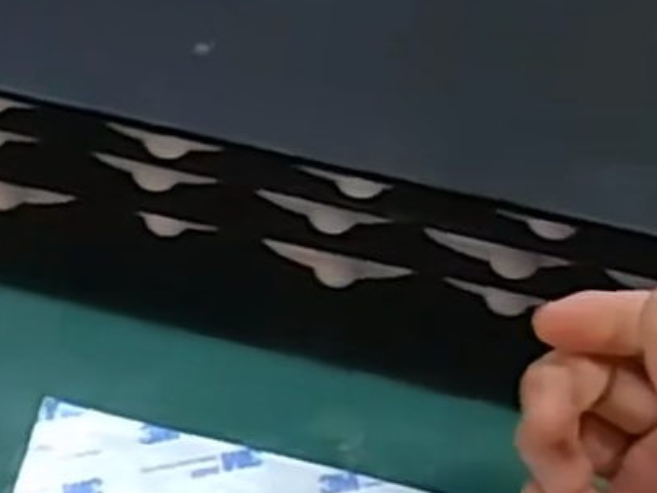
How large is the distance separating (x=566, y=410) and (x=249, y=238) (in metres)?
0.138

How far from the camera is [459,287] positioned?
41.3cm

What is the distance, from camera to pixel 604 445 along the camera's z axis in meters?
0.335

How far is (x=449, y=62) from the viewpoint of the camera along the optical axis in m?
0.428

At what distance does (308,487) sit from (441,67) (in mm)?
162

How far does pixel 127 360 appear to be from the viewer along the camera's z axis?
38.3 centimetres

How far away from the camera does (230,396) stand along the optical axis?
0.383m

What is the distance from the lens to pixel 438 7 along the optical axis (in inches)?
16.95

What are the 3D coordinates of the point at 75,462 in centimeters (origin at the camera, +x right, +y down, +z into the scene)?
(-8.0, 6.8, 35.7)

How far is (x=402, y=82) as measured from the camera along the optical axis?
16.66 inches

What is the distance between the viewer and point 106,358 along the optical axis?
0.381 meters

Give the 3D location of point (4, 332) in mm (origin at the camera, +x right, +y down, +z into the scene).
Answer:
(-109, 29, 378)

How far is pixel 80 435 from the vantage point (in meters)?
0.362

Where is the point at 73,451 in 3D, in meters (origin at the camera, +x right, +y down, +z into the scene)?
(-0.081, 0.065, 0.359)
